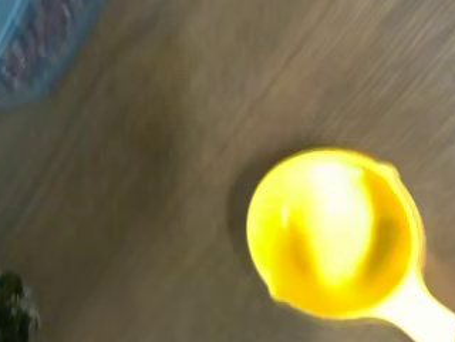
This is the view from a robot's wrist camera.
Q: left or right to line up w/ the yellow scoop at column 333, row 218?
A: right
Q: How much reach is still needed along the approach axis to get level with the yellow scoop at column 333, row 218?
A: 9.6 centimetres
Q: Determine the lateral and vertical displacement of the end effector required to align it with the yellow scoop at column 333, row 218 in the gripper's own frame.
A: right: 3.5 centimetres, down: 4.8 centimetres
